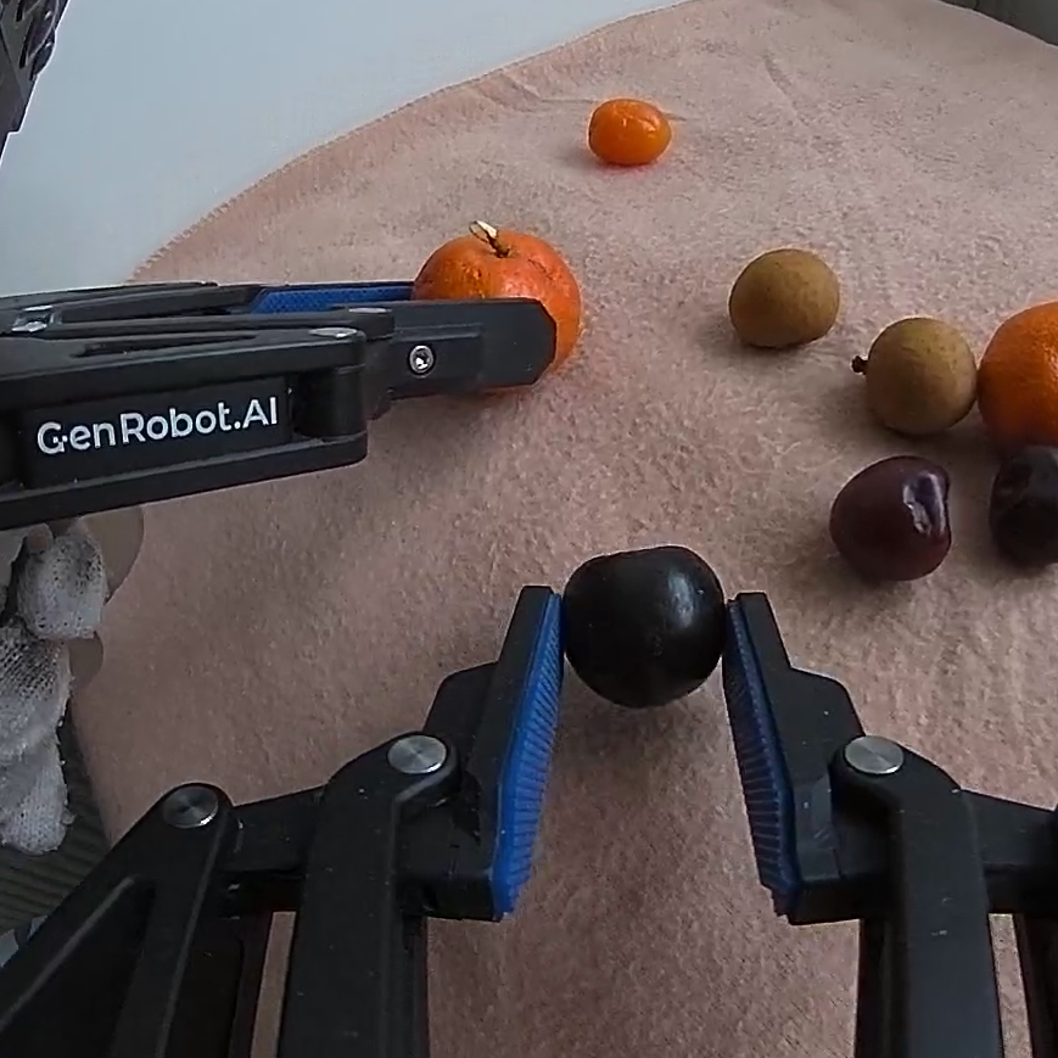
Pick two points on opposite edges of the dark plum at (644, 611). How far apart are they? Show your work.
Real size ≈ 2.6 cm
Endpoints: (644, 549), (644, 709)
Apparent size = 709 - 549 = 160 px
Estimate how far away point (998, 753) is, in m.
0.114
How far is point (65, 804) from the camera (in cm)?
11.3
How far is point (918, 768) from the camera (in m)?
0.073
